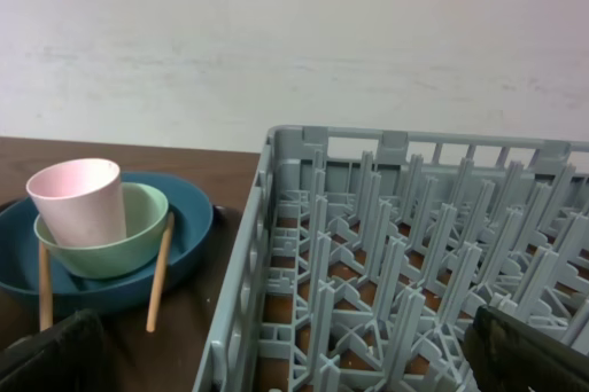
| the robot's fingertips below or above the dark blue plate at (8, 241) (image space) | below |
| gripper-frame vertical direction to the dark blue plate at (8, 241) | down |
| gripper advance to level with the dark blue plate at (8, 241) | 22.3 cm |
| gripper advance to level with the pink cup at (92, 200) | 20.6 cm |
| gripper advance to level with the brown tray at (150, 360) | 13.1 cm |
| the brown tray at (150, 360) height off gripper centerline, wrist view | 15.0 cm down |
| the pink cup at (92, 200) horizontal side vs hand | left |
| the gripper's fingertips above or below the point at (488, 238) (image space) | below |
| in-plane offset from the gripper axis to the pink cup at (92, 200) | 15.5 cm left, 5.2 cm down |
